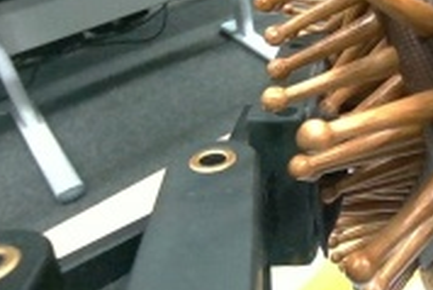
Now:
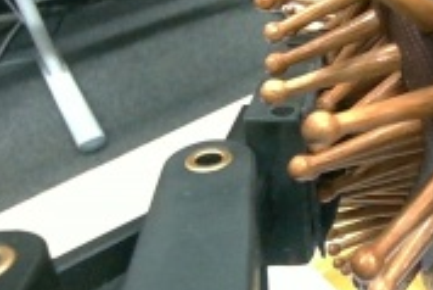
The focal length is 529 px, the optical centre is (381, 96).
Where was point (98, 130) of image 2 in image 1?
[76, 179]
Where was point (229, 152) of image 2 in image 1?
on the gripper
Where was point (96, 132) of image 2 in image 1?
[74, 181]
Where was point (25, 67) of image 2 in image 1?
out of view
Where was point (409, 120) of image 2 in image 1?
moved
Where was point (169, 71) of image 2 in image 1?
[145, 117]
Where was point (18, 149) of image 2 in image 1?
out of view
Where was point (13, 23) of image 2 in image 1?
out of view
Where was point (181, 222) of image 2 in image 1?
on the gripper
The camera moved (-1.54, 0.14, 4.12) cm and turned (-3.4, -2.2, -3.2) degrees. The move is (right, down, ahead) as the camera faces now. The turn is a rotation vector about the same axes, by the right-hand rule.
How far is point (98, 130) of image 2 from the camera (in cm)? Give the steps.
Same point in image 1: (76, 179)
Lens distortion: small
Corrected for the turn = (76, 179) rotated by (3.4, 2.2, 3.2) degrees = (101, 130)
Shift in x = 101 − 98 = 3 px, too small to triangulate
Depth by eye ≈ 133.5 cm
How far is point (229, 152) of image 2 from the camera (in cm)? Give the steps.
Same point in image 1: it moves with the camera, so can't triangulate
Depth by eye ≈ 8.1 cm
